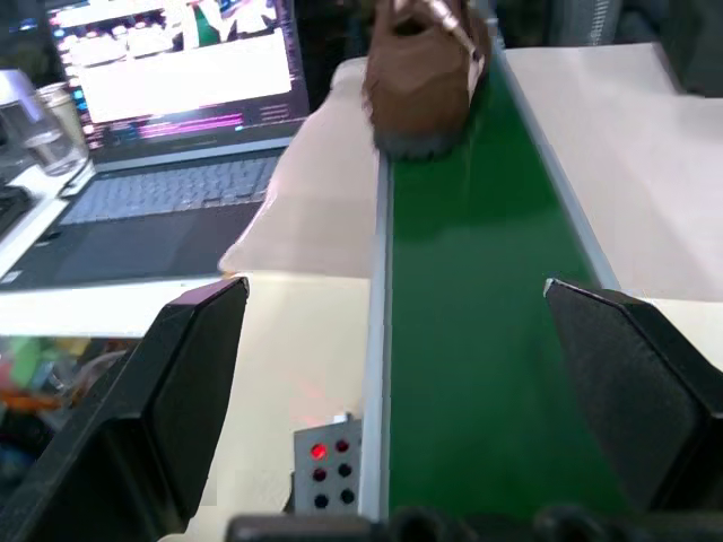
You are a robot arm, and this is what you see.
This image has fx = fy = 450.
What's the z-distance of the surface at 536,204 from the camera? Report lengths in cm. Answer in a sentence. The surface at 536,204 has a depth from the camera of 19.4 centimeters.
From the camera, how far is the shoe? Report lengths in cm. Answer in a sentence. The image puts the shoe at a depth of 22.6 centimeters.
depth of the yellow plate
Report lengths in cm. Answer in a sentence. I can't answer that: there isn't a yellow plate in the photo.
